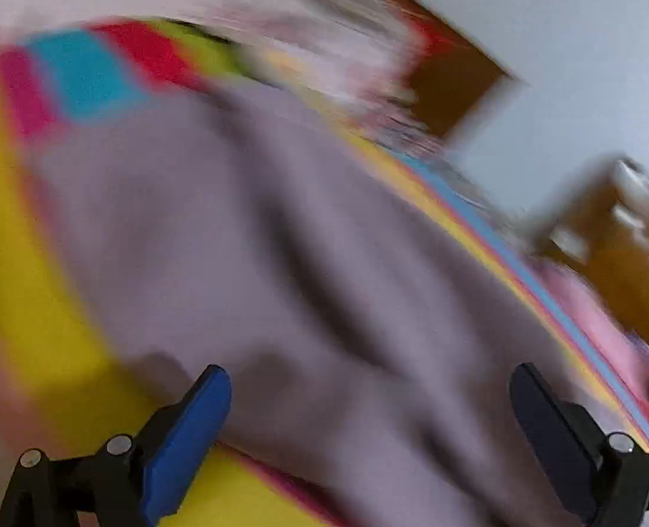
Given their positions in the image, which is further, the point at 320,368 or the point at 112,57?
the point at 112,57

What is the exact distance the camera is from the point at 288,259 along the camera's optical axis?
0.20 meters

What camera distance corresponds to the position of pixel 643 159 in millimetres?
1103

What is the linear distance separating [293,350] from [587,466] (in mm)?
127

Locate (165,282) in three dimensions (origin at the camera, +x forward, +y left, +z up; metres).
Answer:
(0.151, 0.071, -0.008)

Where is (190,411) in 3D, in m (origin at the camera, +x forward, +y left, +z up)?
(0.085, 0.036, -0.038)

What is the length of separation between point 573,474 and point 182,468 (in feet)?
0.31

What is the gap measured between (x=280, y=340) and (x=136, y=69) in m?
0.23

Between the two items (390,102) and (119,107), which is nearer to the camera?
(119,107)

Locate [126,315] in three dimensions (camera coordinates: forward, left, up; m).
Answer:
(0.140, 0.086, -0.022)

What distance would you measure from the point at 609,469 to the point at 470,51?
5.198ft

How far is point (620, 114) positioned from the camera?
3.536 feet

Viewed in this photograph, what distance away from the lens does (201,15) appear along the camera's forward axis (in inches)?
33.93

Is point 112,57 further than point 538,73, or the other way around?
point 538,73

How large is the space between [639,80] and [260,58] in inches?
64.00

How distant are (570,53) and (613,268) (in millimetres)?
963

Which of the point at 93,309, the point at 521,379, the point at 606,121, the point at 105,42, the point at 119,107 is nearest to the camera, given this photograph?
the point at 521,379

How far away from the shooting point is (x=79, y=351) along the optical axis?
12.5 cm

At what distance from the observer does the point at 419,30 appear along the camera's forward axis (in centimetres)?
116.1

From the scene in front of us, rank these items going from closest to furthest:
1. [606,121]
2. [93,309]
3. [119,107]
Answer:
[93,309] → [119,107] → [606,121]

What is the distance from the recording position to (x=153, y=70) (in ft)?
0.76

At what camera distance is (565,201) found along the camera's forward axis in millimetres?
1362

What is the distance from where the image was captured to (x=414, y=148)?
1200 millimetres
